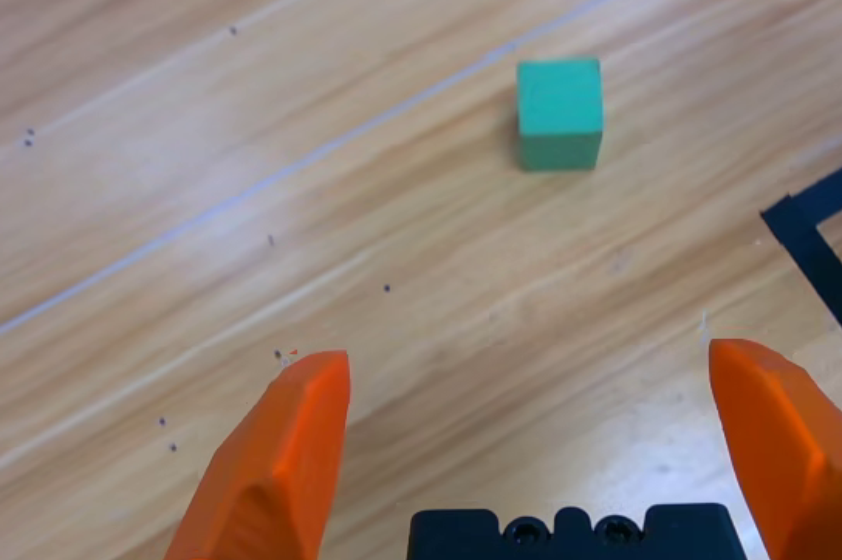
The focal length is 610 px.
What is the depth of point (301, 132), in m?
0.343
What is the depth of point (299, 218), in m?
0.333
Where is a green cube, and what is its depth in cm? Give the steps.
Location: (559, 113)
Edges: (561, 59), (561, 169)
Apparent span = 169 − 59 = 110 px
Actual span ≈ 5.3 cm
Distance = focal length × actual span ÷ apparent span = 610 × 5.3 ÷ 110 = 29.4 cm
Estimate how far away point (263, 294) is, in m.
0.327
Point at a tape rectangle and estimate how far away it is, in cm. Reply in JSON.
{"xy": [836, 276], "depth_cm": 30.9}
